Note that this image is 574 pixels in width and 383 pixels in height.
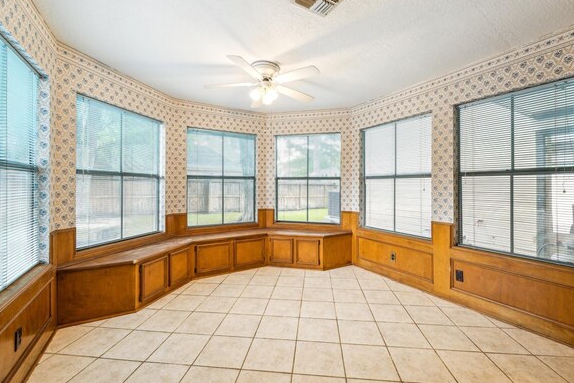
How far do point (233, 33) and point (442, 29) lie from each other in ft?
6.86

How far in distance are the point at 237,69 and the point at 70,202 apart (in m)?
2.55

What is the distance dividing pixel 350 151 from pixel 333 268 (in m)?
2.27

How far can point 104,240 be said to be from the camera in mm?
3533

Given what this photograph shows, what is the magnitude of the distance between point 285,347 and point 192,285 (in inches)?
84.7

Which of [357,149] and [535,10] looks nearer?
[535,10]

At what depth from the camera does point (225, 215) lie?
206 inches

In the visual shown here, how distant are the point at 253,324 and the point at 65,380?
5.34 feet

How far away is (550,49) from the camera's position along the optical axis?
2.67 m

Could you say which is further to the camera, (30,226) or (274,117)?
(274,117)

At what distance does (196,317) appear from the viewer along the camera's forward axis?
3178mm

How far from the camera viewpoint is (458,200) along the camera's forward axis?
3587mm

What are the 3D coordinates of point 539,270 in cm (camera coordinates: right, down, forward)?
(267, 83, 278)

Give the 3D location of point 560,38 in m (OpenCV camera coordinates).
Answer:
(2.78, -1.56, 2.59)

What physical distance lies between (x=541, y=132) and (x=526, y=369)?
7.70ft

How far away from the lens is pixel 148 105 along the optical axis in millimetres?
4172

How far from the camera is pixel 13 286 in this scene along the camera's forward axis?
2.16 metres

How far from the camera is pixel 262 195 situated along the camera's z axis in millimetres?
5542

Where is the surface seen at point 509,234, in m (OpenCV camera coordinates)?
(2.62, 0.50, 3.08)

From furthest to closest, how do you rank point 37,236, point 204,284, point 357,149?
point 357,149 → point 204,284 → point 37,236

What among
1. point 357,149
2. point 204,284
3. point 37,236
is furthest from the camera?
point 357,149

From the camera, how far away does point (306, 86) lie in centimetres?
406

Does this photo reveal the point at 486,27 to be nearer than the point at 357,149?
Yes
